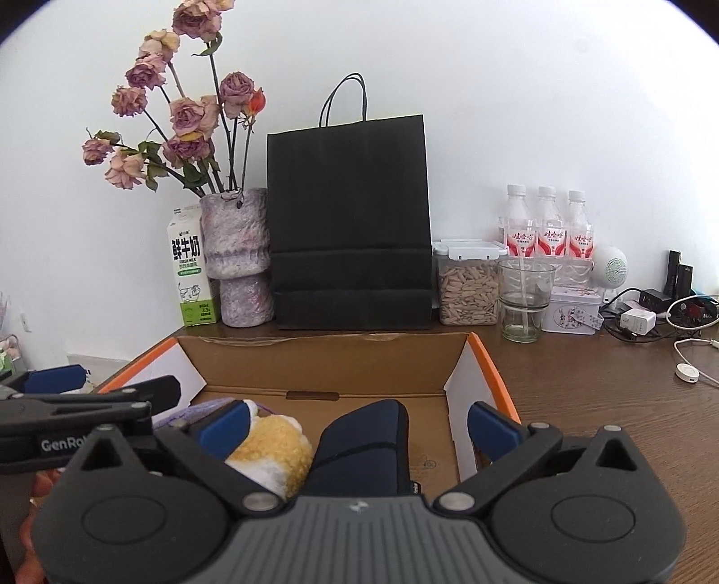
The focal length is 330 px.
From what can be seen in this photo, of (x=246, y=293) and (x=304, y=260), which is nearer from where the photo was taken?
(x=304, y=260)

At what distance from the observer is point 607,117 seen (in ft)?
1.389

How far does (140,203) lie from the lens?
0.641 m

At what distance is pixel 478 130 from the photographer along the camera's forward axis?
494 millimetres

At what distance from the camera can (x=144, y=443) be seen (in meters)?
0.074

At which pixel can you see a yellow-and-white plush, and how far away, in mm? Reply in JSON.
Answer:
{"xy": [274, 454], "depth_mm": 195}

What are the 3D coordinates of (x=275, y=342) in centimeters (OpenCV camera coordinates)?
(-8.8, 1.9, 33.9)

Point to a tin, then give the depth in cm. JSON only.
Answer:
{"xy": [571, 311], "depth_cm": 44.6}

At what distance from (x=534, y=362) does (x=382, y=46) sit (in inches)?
23.58

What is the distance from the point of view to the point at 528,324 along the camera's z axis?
44.7cm

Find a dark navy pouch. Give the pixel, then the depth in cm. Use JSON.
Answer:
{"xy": [359, 449], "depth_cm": 19.7}

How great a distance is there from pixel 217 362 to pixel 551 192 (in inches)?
22.91

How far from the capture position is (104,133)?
1.323 ft

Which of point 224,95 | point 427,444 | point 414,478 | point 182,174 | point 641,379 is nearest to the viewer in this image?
point 414,478

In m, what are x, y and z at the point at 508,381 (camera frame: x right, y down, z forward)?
(0.170, 0.066, 0.357)

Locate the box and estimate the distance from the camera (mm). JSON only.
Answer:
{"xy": [324, 364], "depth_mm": 341}

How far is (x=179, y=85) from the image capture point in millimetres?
390

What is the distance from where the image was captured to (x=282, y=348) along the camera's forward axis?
13.40 inches

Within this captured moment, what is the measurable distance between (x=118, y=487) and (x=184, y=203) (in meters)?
0.734

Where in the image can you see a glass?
(523,301)

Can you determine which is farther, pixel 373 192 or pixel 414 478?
pixel 373 192

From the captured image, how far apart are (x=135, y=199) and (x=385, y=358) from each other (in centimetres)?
73.5
